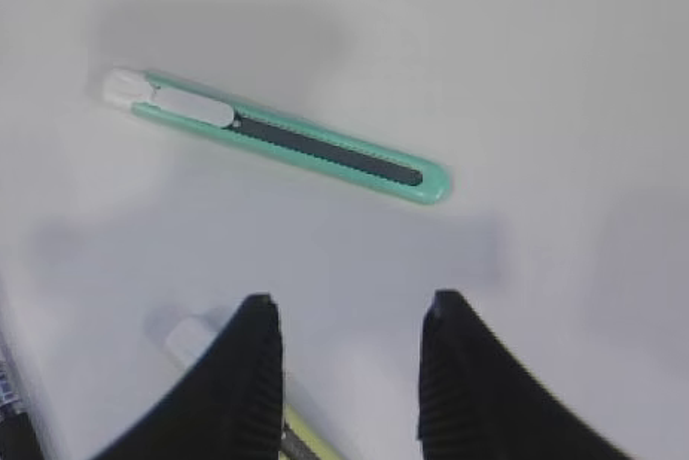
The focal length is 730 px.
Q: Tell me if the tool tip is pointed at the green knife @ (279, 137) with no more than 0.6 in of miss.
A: no
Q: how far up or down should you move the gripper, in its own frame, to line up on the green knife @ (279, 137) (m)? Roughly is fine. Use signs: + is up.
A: -0.03
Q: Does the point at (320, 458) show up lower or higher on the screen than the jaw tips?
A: lower
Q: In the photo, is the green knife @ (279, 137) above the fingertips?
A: yes
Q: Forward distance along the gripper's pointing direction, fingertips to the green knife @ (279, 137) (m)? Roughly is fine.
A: 0.14
